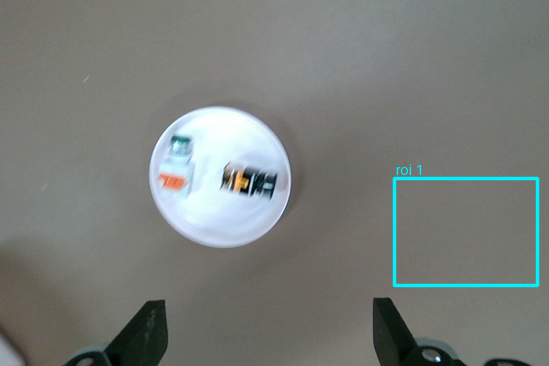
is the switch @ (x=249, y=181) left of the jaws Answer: yes
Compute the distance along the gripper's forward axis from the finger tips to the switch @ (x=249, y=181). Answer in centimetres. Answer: 28.2 cm in the pointing direction.
